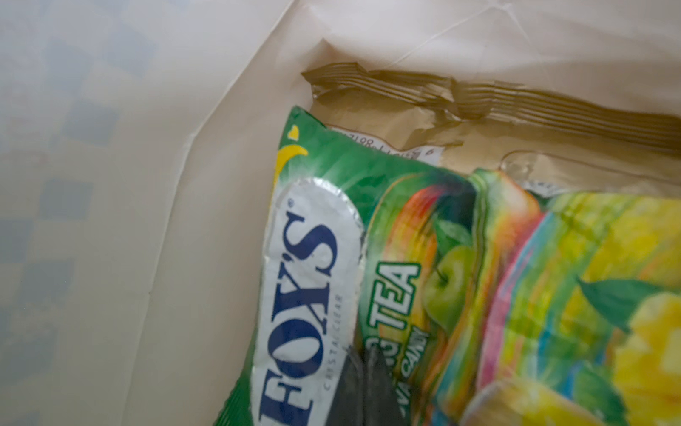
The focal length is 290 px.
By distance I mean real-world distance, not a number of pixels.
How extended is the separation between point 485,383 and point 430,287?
2.5cm

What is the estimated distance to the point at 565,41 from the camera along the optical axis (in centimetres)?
8.4

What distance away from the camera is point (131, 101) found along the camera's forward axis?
95 mm

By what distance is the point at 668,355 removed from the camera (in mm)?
55

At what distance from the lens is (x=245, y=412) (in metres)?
0.101

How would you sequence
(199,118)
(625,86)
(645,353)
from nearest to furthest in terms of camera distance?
(645,353) → (625,86) → (199,118)

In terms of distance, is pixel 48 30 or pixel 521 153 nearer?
pixel 48 30

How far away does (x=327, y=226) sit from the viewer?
0.279 ft

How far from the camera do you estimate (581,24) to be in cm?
7.7

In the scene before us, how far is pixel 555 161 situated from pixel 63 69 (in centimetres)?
14.4

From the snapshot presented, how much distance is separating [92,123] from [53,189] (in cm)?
2.1

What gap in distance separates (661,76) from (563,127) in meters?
0.026

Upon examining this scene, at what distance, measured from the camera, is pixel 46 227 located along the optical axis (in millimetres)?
94

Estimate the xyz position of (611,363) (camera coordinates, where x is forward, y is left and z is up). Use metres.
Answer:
(0.060, -0.061, -0.032)

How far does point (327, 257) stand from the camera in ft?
0.282

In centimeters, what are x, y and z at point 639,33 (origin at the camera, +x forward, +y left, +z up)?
(7.1, -8.4, 4.7)

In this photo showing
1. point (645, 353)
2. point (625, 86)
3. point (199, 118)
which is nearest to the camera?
point (645, 353)

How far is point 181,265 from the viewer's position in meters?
0.128

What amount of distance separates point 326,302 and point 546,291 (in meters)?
0.059

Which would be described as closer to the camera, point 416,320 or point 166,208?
point 416,320

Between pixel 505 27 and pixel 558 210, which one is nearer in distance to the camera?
pixel 558 210

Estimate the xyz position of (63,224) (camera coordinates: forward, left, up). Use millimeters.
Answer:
(97, 85, -3)

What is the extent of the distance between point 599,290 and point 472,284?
0.028m
